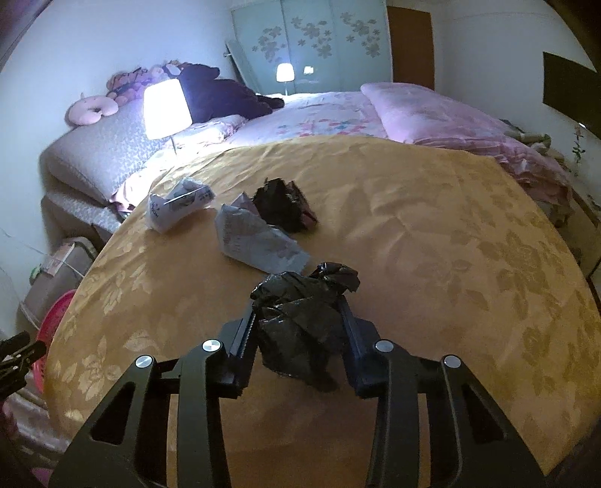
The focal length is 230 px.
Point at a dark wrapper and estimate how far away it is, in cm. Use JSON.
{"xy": [282, 207], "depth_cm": 18.6}
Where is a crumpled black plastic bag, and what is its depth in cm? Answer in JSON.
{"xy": [301, 330], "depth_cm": 8.9}
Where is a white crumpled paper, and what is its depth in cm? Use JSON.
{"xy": [180, 208], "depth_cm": 21.2}
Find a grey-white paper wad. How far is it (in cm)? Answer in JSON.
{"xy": [255, 240], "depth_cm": 16.8}
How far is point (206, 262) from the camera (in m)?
0.184
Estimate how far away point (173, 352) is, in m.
0.127
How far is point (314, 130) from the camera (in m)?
0.863
